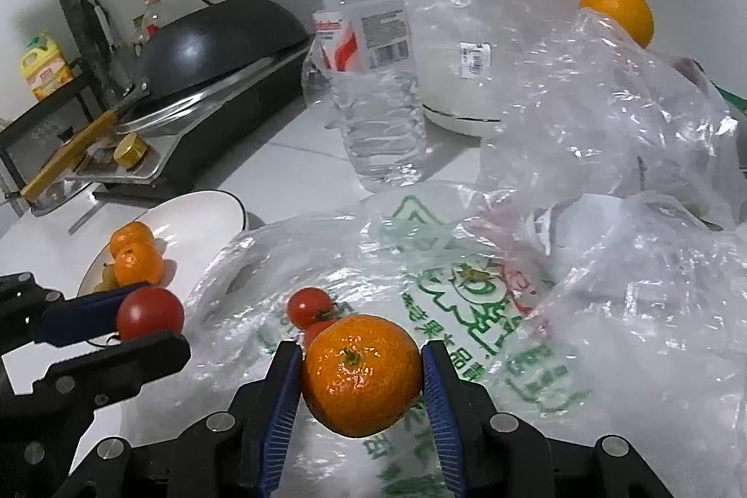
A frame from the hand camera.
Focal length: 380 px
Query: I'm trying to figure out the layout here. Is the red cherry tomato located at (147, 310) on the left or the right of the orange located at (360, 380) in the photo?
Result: left
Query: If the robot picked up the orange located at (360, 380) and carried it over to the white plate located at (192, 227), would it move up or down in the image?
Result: up
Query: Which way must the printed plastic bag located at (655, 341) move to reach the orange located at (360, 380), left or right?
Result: left
